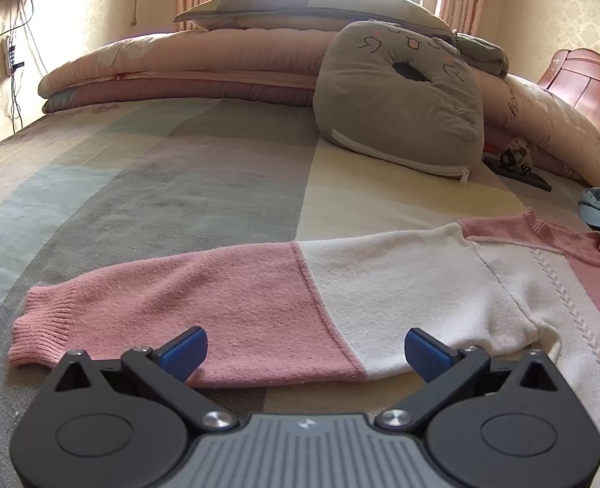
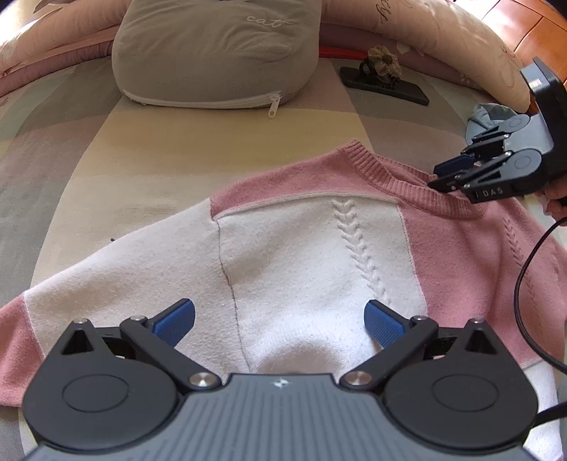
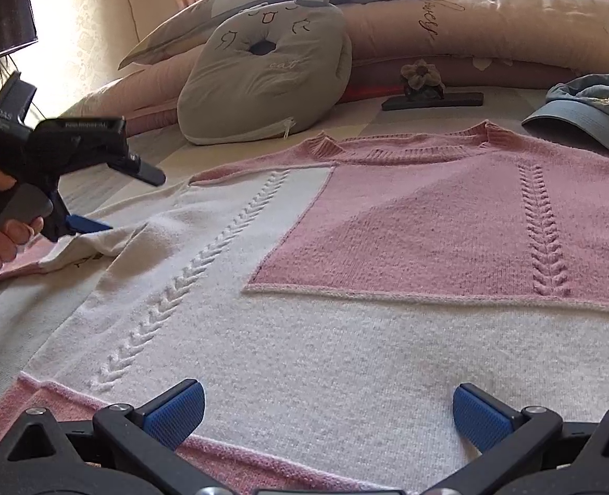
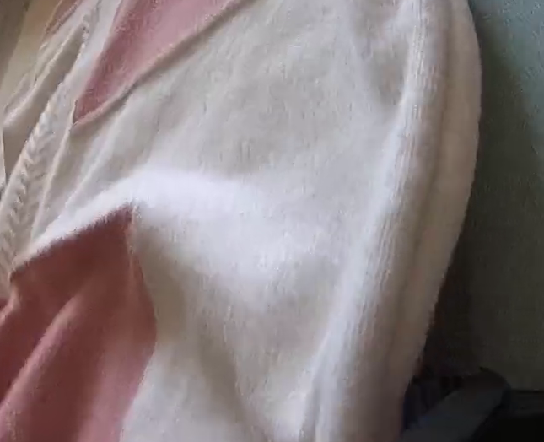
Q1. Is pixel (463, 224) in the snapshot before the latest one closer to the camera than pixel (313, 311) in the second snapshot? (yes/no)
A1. no

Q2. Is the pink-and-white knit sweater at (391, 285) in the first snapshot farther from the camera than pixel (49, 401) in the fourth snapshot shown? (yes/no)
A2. no

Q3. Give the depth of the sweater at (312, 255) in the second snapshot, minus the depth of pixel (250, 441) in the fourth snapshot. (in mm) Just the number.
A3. 39

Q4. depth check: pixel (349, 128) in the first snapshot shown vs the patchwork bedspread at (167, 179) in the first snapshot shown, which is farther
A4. pixel (349, 128) in the first snapshot shown

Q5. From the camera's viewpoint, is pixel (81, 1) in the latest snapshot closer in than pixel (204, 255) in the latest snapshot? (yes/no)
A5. no

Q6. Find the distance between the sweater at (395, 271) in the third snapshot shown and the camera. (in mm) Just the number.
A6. 217

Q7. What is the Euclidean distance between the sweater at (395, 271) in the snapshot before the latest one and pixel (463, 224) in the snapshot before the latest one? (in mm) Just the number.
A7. 65

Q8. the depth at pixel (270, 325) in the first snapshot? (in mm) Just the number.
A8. 177

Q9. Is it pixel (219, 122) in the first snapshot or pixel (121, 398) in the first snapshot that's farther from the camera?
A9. pixel (219, 122) in the first snapshot

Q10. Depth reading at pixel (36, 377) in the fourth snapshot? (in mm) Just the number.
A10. 260

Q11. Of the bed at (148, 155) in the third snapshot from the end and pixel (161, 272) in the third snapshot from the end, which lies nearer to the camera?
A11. pixel (161, 272) in the third snapshot from the end

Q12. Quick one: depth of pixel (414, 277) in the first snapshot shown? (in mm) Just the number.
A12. 229

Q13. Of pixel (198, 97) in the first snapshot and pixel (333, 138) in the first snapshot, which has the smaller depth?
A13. pixel (333, 138) in the first snapshot

